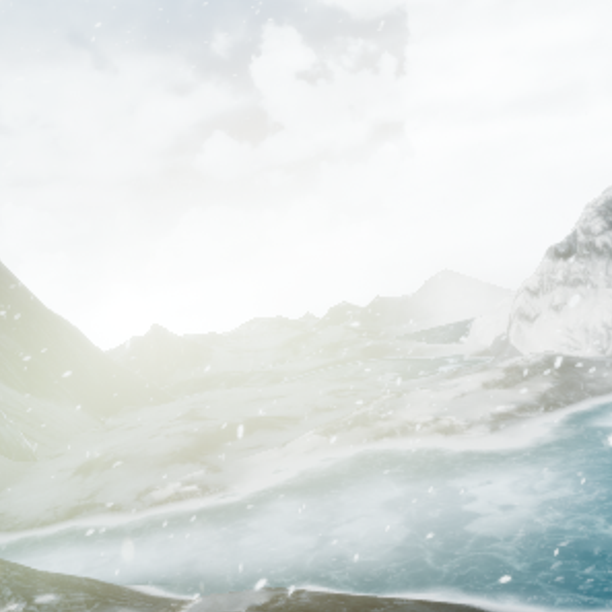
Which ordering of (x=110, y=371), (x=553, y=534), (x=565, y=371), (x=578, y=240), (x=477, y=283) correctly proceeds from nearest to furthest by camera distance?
1. (x=553, y=534)
2. (x=565, y=371)
3. (x=578, y=240)
4. (x=110, y=371)
5. (x=477, y=283)

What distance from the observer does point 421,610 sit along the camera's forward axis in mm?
6377

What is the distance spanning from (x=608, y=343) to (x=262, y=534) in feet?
41.4

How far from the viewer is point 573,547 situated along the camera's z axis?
8607 millimetres

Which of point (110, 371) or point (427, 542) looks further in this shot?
point (110, 371)

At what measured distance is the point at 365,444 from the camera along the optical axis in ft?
48.4

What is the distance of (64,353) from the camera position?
2688 cm

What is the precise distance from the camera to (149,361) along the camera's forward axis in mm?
41976

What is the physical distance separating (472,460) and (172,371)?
30718mm

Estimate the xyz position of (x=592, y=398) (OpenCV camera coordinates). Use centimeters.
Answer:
(593, 196, 1507)

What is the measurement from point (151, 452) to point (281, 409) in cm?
580

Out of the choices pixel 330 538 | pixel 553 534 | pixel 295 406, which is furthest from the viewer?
pixel 295 406

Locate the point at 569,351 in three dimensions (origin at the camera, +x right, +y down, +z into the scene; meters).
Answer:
(7.50, 1.32, 20.59)

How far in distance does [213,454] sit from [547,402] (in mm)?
7458

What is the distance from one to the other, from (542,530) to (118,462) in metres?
10.00

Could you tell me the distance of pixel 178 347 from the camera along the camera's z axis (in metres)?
42.7

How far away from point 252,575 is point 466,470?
466 centimetres

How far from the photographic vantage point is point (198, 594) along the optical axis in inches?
344

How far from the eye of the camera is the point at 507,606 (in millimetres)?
6958

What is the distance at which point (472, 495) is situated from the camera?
11108mm

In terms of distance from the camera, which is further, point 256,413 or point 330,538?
point 256,413

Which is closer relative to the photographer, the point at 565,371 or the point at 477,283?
the point at 565,371

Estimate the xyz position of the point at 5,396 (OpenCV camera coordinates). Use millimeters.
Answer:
(-10013, 3037, 20731)
